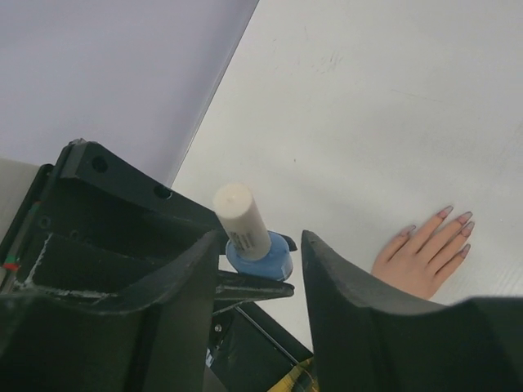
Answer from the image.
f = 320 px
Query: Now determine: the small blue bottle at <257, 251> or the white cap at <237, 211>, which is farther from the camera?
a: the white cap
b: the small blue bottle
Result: b: the small blue bottle
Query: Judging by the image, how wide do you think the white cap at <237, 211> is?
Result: 1.5cm
